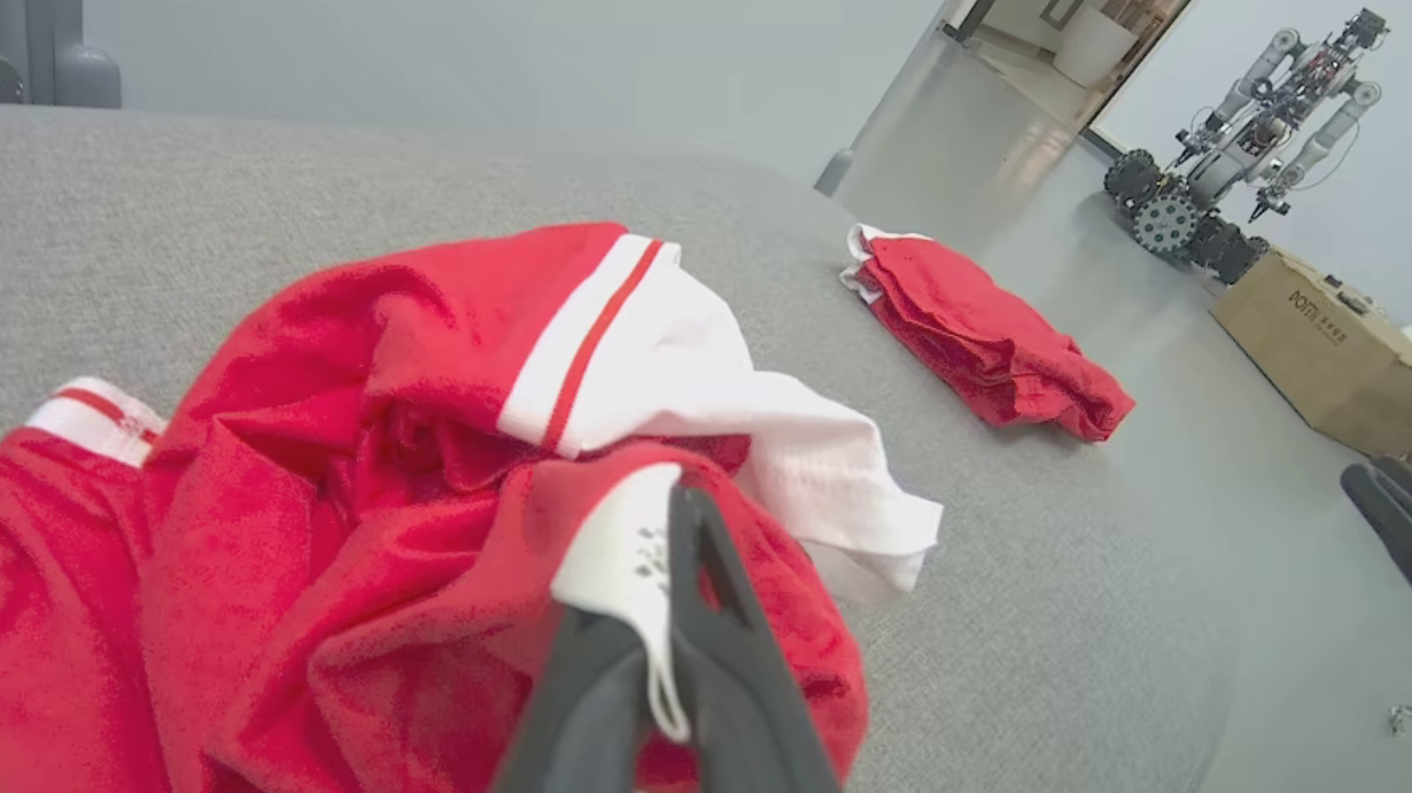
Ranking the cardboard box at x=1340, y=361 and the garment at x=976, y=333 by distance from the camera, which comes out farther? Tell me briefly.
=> The cardboard box, it's more distant.
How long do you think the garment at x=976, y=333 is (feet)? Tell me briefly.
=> Around 0.6 feet, longest side.
